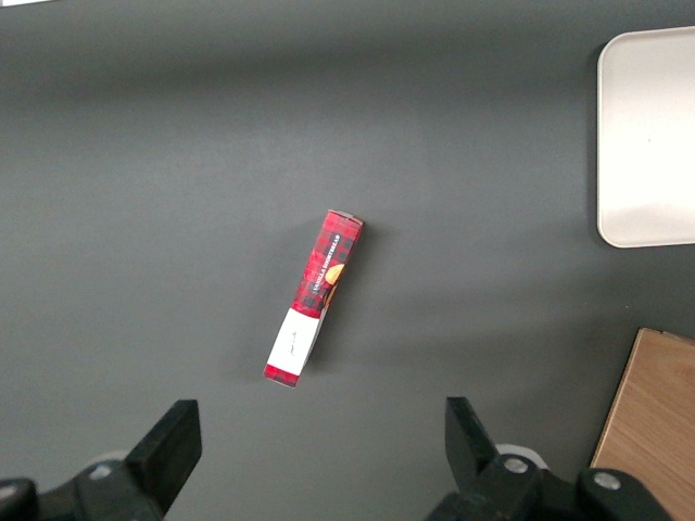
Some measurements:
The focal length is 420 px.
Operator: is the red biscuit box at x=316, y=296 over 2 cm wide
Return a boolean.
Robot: true
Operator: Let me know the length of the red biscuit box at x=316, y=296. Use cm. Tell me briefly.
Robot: Roughly 21.5 cm at its longest.
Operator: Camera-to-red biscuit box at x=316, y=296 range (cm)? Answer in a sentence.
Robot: I'd estimate 48.3 cm.
